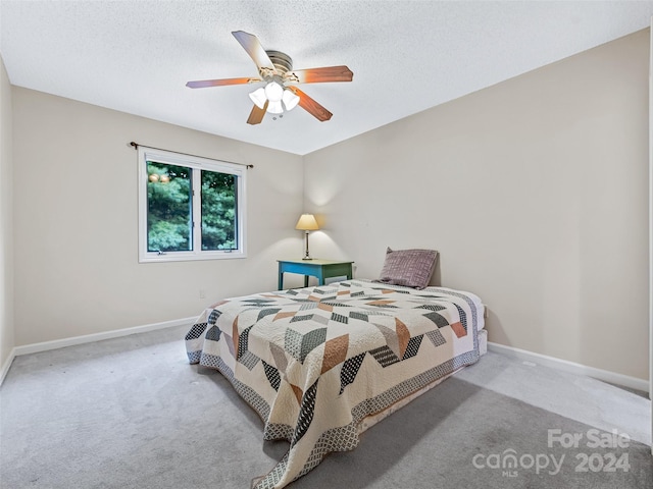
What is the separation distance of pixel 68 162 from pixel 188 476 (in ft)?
10.0

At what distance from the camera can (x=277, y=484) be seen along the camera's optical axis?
1153 mm

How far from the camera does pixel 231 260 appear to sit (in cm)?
400

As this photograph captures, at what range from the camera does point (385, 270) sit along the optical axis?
10.5 feet

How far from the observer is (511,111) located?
8.35ft

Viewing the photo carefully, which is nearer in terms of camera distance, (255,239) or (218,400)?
(218,400)

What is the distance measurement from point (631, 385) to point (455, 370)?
110cm

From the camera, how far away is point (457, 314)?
7.26ft

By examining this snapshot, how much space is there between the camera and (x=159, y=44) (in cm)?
206

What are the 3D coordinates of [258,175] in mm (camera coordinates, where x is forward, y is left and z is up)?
(4258, 977, 992)

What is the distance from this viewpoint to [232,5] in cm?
173

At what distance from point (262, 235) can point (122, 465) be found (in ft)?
10.5

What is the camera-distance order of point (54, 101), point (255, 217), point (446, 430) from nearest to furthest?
point (446, 430) → point (54, 101) → point (255, 217)

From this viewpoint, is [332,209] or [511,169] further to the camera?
[332,209]

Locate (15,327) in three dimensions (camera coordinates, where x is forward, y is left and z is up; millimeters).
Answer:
(2615, 2748, -735)

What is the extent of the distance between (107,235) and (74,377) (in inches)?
57.2

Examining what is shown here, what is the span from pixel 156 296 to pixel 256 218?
1.60m

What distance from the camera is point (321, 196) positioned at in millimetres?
4469

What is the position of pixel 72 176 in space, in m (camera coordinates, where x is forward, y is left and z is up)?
(2.88, 2.47, 0.66)

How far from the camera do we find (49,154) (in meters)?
2.77

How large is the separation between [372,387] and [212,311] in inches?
51.5

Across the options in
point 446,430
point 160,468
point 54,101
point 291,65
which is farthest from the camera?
point 54,101
